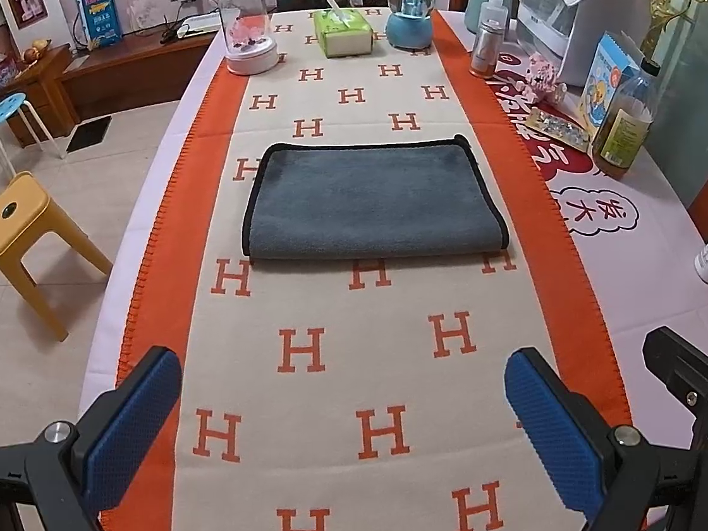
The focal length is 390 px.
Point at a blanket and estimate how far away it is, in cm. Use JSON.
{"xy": [342, 382], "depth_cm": 34.4}
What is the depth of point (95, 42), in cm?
184.5
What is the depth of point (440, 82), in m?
0.658
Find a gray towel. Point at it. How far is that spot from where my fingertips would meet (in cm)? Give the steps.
Where the fingertips would meet: pixel (338, 341), depth ≈ 13.1 cm
Gray towel: pixel (373, 205), depth ≈ 45.9 cm
Forward = object depth - fingertip depth = 45.9 - 13.1 = 32.8 cm
Right of the fingertips ≈ 4.1 cm
Down from the fingertips ≈ -7.6 cm
Distance = √(forward² + right² + down²) = √(32.8² + 4.1² + (-7.6)²) = 33.9 cm
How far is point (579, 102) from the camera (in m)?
0.610
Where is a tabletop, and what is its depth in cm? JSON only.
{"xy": [652, 268], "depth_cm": 40.2}
